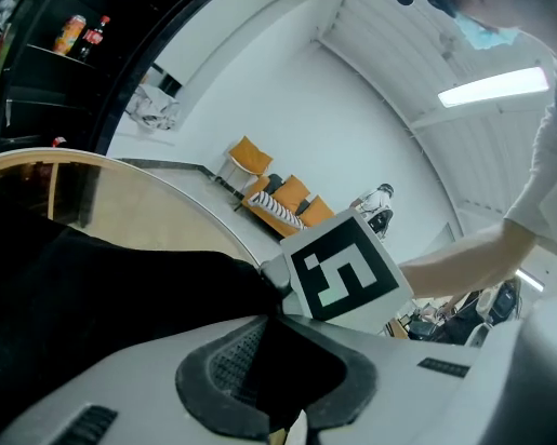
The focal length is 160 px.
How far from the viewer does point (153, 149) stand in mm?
1100

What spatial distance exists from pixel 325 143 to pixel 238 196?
1518 mm

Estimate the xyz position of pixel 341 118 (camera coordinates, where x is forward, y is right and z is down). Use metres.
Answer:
(2.157, 0.936, -1.558)

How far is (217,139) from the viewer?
2.051m

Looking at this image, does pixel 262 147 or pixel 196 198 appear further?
pixel 262 147

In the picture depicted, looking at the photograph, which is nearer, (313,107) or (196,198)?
(196,198)

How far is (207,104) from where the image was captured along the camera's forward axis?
1.305m

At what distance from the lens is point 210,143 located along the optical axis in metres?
1.931

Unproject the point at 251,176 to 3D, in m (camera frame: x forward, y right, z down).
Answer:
(2.326, -0.389, -0.675)

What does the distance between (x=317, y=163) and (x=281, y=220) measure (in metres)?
1.128

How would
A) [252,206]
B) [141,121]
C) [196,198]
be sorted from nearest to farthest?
[141,121] → [196,198] → [252,206]

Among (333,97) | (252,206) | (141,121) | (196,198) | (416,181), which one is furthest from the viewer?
(416,181)

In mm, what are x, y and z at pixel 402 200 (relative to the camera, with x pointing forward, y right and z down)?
(2510, 2188, -418)

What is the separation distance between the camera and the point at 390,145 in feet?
7.431

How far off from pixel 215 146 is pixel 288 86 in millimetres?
1354

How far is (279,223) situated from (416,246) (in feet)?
9.789

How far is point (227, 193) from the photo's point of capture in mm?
2226

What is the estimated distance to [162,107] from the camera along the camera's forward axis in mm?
893

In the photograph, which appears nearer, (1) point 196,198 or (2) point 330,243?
(2) point 330,243

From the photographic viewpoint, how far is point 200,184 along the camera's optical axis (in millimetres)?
1829

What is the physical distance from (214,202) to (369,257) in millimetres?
1810

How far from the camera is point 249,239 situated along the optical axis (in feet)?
5.255

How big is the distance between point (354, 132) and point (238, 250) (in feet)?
8.633
